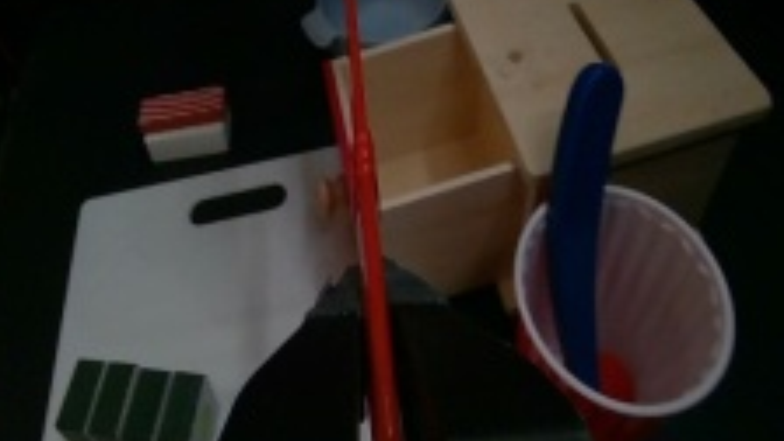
[request] how far apart the blue toy knife located at (x=582, y=183) and the toy sushi roll located at (x=134, y=411)
A rough figure will do.
[reply] They're about 0.27 meters apart.
[request] Give an estimate of the overall length of the small red-and-white toy. A rough figure will do.
[reply] Looks like 0.08 meters.
